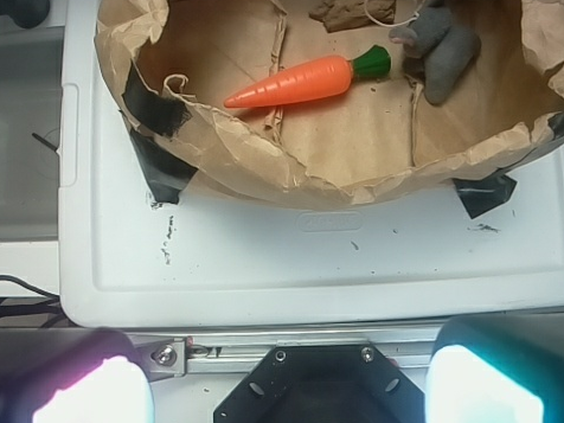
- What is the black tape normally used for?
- Sticking or holding things together
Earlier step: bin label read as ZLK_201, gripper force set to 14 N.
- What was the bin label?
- ZLK_201
- How much distance separates the camera from point 542,206? Use a full sentence.
- In camera coordinates, point 542,206 has a depth of 30.5 centimetres.
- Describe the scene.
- An open brown paper bag or paper-lined container, held with black tape, sits on a white plastic surface. Inside it are an orange toy carrot with a green top, a grey soft-looking object and some brown material. Parts of the gripper, with brightly glowing tips, show along the bottom.
- So how far away from us is the point at 329,269 in this picture? Use a full sentence.
- From the look of it, the point at 329,269 is 29.6 centimetres from the camera.
